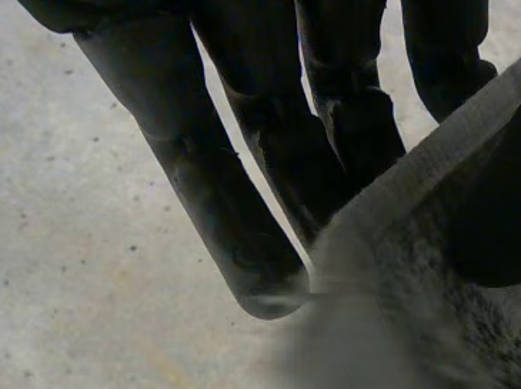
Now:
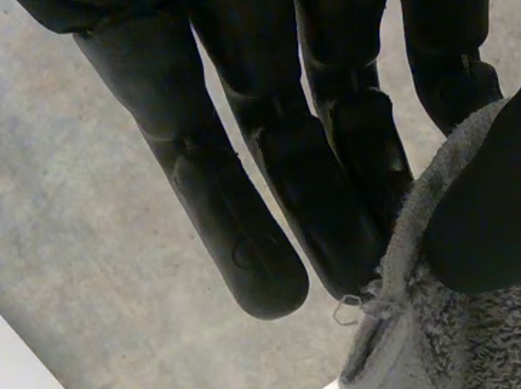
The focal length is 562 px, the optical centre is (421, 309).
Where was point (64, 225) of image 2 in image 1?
out of view
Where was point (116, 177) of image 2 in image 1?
out of view
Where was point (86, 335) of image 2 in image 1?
out of view
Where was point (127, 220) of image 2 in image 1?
out of view
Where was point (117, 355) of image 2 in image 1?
out of view
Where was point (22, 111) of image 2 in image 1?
out of view
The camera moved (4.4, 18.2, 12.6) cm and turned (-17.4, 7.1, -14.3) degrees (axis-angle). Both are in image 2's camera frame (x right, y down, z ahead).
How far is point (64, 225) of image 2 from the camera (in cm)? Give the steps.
Same point in image 1: out of view, so can't triangulate
Depth by eye: about 56.6 cm
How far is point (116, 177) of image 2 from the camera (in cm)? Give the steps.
Same point in image 1: out of view, so can't triangulate
Depth by eye: about 56.8 cm
